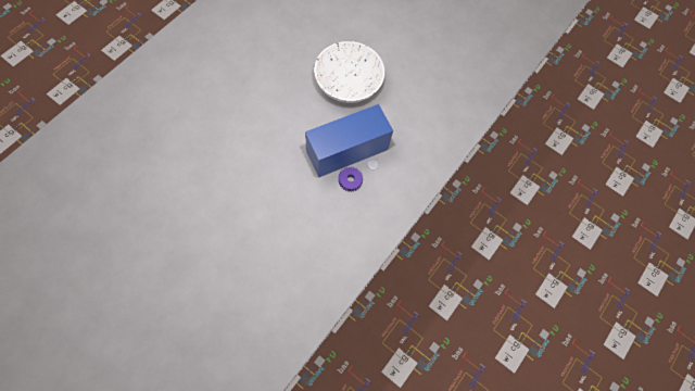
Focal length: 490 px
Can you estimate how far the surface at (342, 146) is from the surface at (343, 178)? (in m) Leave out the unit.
0.085
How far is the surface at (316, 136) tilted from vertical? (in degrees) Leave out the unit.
90
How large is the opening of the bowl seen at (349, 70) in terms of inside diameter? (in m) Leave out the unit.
0.151
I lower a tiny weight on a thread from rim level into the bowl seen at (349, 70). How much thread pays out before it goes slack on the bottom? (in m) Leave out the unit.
0.056
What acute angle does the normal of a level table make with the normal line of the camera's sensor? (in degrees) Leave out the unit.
22
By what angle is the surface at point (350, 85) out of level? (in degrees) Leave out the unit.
0
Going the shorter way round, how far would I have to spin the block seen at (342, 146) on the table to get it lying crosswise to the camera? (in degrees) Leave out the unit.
25
